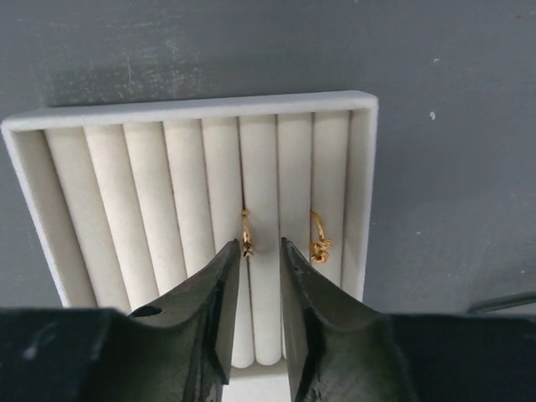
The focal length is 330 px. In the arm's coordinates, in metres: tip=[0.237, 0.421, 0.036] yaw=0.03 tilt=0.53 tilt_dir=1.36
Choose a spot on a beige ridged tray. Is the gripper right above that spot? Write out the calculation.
Beige ridged tray: pixel (193, 108)
Spot straight below the gripper: (258, 243)
Offset right in the image ≈ -0.025 m
Offset up in the image ≈ 0.061 m
Image right, in the arm's axes = (cos(yaw), sin(yaw)) = (cos(0.03), sin(0.03)) = (1.000, 0.030)
Image up, in the arm's axes = (-sin(yaw), cos(yaw)) = (-0.030, 1.000)
Move = offset right × image right + offset up × image up = -0.025 × (1.000, 0.030) + 0.061 × (-0.030, 1.000) = (-0.027, 0.060) m
Target = tip + move = (0.237, 0.421) + (-0.027, 0.060) = (0.210, 0.481) m
Length of the move = √((-0.027)² + 0.060²) = 0.066 m
Lined up (within 0.02 m)? 0.066 ≥ 0.02, so no
